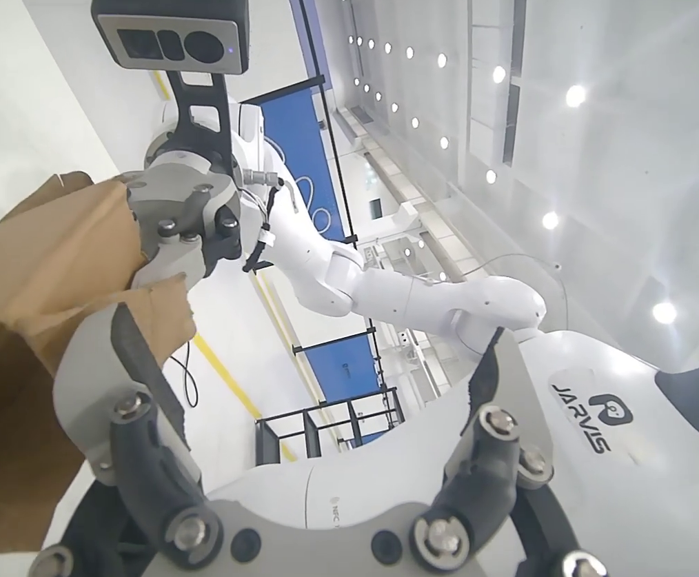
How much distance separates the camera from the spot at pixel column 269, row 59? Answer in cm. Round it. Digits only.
246
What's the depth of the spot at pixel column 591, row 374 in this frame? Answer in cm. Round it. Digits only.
34
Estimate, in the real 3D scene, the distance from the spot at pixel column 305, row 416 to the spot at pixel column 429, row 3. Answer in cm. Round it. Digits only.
623
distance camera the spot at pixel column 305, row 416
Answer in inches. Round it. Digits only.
91
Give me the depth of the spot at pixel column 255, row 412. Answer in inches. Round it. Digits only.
95
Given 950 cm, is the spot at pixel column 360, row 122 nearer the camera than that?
Yes.
